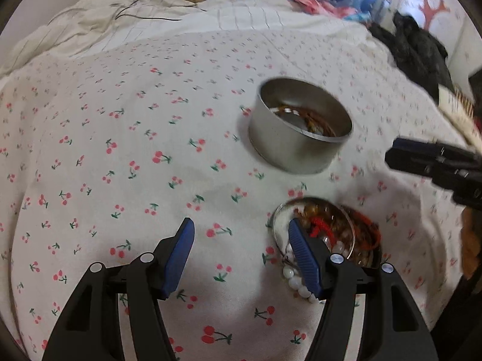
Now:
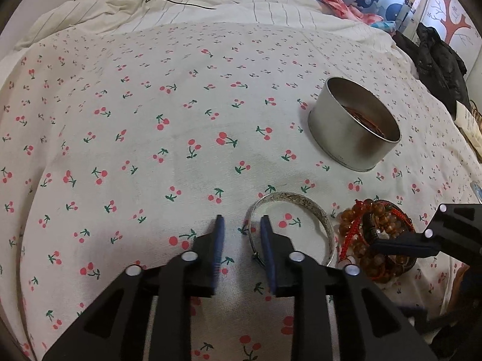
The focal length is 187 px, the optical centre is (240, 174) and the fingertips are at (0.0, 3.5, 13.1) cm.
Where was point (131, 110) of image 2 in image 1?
[88, 137]
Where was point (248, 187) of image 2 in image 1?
[179, 200]
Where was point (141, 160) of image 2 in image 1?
[94, 182]
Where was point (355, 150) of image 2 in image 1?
[296, 153]
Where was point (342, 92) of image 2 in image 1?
[291, 91]
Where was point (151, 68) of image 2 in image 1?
[106, 94]
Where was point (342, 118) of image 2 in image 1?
[273, 122]
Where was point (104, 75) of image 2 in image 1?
[70, 101]
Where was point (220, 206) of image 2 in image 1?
[155, 218]
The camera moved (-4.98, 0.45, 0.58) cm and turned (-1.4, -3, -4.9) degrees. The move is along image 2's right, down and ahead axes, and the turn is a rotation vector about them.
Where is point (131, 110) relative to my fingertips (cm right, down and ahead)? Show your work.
Match in image 1: (88, 137)
Lens distortion: too large to triangulate
Depth ~ 15.8 cm
Right of the camera ~ -10.9 cm
Down from the camera ~ -6.4 cm
Offset = (right, down, depth) - fingertips = (-10.9, -6.4, 15.8) - (0.0, 3.5, 13.1) = (-10.9, -9.9, 2.7) cm
Between the fingers? no
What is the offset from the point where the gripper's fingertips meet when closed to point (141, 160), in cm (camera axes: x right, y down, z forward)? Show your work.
Match in image 1: (94, 182)
Lens distortion: too large to triangulate
Depth ~ 14.0 cm
Right of the camera ~ -8.2 cm
Down from the camera ~ -1.2 cm
Offset = (right, down, depth) - fingertips = (-8.2, -1.2, 14.0) - (0.0, 3.5, 13.1) = (-8.2, -4.7, 0.9) cm
Between the fingers? no
